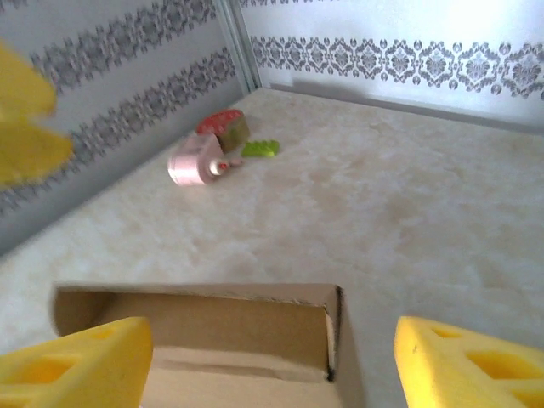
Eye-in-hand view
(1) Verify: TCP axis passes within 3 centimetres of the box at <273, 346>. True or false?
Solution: False.
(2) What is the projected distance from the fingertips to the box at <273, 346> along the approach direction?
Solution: 5.0 centimetres.
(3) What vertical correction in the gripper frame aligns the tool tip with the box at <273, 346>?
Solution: 6.1 centimetres down.
